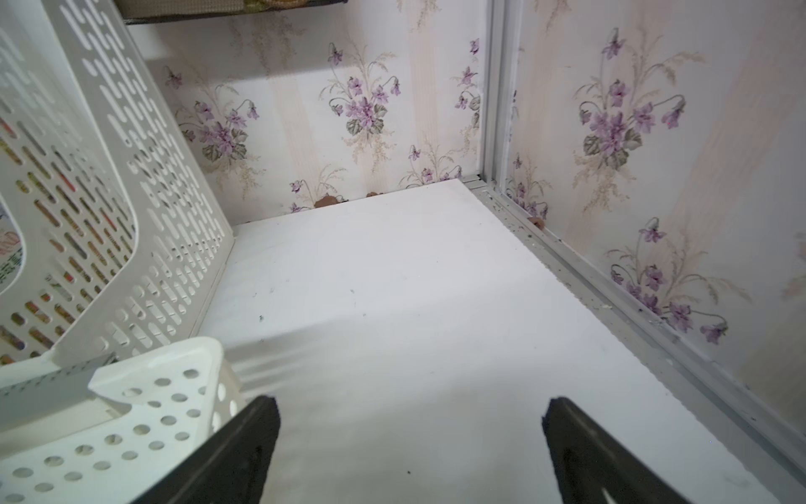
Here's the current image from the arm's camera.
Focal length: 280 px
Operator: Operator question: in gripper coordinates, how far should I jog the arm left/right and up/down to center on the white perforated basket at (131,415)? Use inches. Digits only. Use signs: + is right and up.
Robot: (-6.4, -2.7)
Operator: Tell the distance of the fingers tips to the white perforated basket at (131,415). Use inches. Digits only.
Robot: 7.2
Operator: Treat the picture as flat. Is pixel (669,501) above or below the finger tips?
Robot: below
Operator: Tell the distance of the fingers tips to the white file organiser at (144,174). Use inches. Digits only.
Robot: 11.9
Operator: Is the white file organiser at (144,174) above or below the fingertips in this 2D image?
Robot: above
